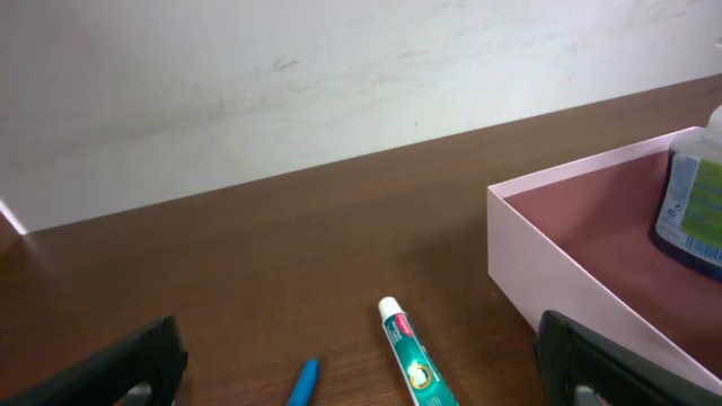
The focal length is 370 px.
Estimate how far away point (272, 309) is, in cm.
34.8
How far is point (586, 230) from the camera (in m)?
0.331
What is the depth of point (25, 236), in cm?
59.8
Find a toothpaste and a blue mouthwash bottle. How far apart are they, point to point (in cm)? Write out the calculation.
Toothpaste: pixel (426, 387), depth ≈ 23.5 cm
Blue mouthwash bottle: pixel (685, 230), depth ≈ 28.4 cm
Offset across the image ≈ 23.3 cm
Depth offset = 28.4 - 23.5 = 4.9 cm
Straight-line distance = √(offset across the image² + depth offset²) = √(23.3² + 4.9²) = 23.8 cm
